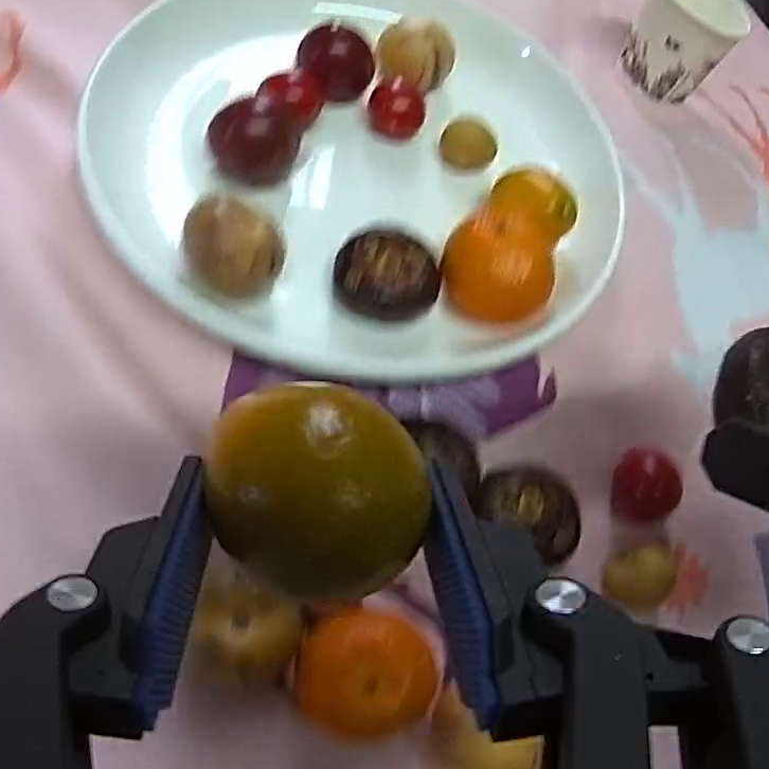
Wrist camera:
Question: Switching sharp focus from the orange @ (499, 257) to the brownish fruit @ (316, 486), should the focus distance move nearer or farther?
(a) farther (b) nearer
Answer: b

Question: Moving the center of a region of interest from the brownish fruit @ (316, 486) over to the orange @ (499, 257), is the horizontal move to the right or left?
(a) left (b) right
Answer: b

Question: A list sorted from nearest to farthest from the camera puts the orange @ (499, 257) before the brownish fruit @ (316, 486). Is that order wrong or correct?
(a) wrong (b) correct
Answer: a

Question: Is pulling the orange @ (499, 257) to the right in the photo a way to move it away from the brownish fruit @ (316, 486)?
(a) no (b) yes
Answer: b

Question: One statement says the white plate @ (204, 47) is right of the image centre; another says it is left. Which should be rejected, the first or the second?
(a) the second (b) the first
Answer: b

